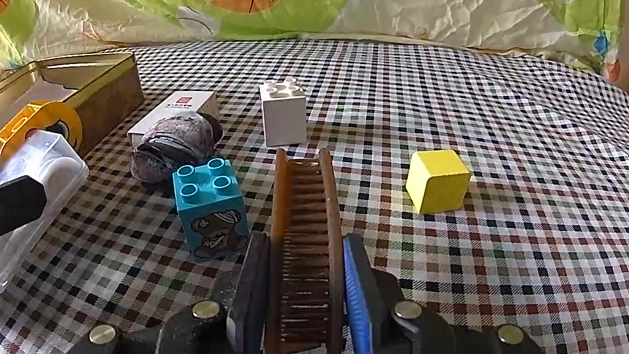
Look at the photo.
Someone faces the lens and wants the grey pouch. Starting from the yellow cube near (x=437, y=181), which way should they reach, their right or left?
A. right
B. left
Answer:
A. right
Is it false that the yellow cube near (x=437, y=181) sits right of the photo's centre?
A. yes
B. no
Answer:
B. no
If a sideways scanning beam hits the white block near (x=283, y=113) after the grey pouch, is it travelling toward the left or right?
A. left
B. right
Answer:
B. right
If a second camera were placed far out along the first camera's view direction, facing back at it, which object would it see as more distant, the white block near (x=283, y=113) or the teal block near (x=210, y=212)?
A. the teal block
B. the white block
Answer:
A. the teal block
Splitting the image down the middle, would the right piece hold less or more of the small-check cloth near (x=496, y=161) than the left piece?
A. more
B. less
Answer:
A. more
